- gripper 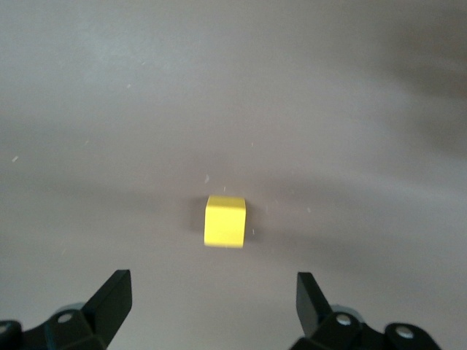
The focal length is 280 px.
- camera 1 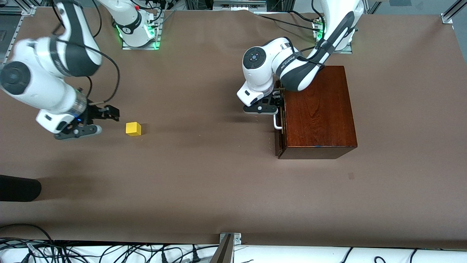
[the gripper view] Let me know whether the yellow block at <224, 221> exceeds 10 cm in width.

no

